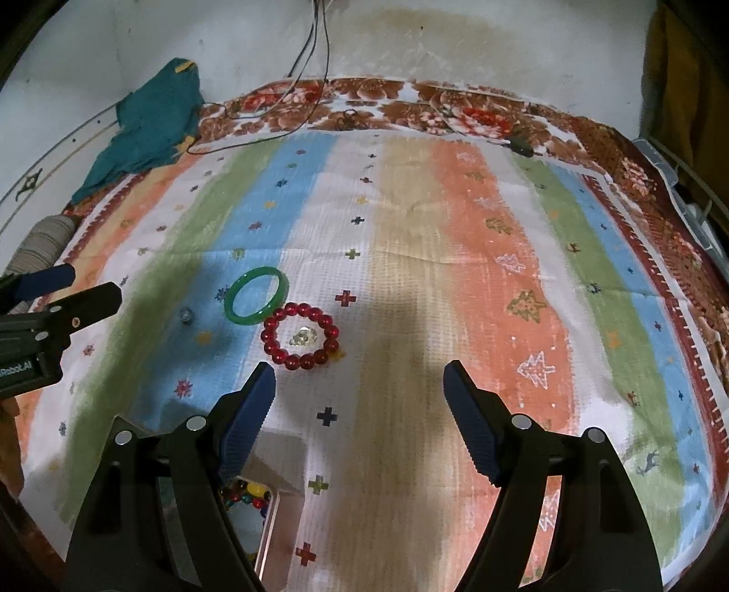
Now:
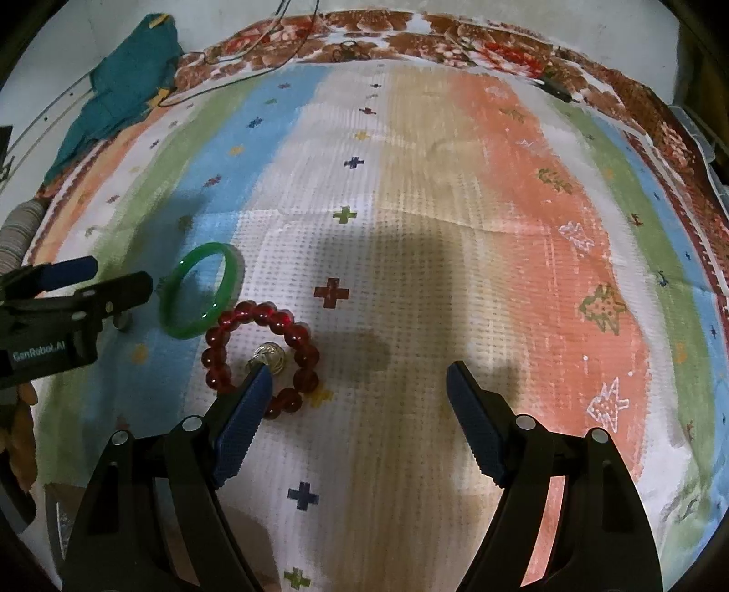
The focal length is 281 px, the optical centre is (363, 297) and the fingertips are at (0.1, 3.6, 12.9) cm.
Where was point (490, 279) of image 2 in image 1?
[442, 290]
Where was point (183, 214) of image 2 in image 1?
[236, 248]
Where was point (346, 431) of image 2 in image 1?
[354, 375]
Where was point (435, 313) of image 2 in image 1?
[407, 309]
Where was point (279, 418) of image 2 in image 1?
[312, 369]
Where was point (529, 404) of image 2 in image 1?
[469, 360]
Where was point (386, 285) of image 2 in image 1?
[378, 294]
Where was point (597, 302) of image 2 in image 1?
[520, 302]
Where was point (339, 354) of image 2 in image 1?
[350, 331]
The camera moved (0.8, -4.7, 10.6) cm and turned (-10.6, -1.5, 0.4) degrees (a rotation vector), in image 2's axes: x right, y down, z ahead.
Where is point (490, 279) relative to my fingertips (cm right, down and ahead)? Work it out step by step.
Same point in image 1: (442, 290)
Lens distortion: small
Corrected for the turn = (442, 290) rotated by (10.6, 1.5, -0.4) degrees = (452, 236)
Shift in y = 236 - 279 = -43 px
Pixels from centre = 236 - 297 = -61 px
Depth = (focal length * move down - pixels from centre * move ahead) / shift = (281 * (-4.7) - (-61) * 10.6) / (-43) = (-1320.7 - (-646.6)) / (-43) = -674.1 / (-43) = 15.7 cm
Right of the camera ~ 7.7 cm
Down from the camera ~ -1.1 cm
From the fingertips = (right, down, depth) - fingertips = (7.7, -1.1, 15.7) - (0.1, 3.6, 12.9) = (7.6, -4.7, 2.8) cm
Between the fingers? no
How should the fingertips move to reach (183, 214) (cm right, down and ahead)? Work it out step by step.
Same point in image 1: (236, 248)
Lens distortion: too large to triangulate
Estimated depth ~ 21.1 cm
Right of the camera ~ -16.6 cm
Down from the camera ~ -7.6 cm
From the fingertips = (right, down, depth) - fingertips = (-16.6, -7.6, 21.1) - (0.1, 3.6, 12.9) = (-16.7, -11.2, 8.2) cm
Between the fingers? no
